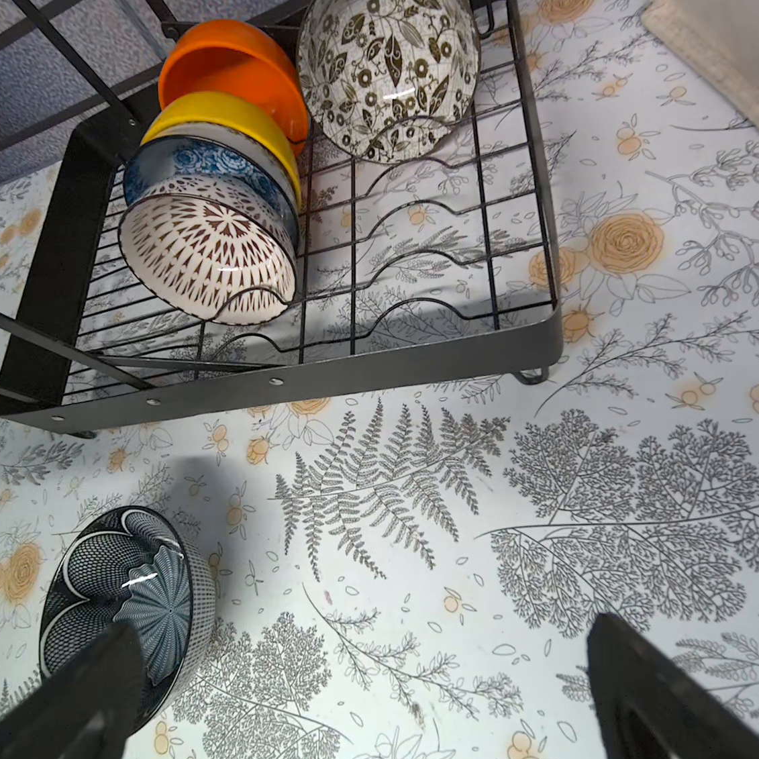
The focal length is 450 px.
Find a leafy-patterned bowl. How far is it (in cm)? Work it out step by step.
Position in the image: (390, 70)
Opposite edges: (298, 71), (478, 71)
Size in pixels = 478 - 298 = 180 px
Actual size: about 12.3 cm
Distance from the camera = focal length * actual size / size in pixels = 450 * 12.3 / 180 = 30.8 cm
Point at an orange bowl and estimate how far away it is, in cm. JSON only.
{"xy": [219, 55], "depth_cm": 32.3}
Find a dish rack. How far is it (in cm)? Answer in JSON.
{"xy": [337, 384], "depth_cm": 26.4}
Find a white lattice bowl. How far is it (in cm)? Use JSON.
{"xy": [205, 258], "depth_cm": 34.6}
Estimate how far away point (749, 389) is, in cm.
22.2
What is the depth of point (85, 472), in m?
0.38
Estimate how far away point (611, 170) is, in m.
0.28
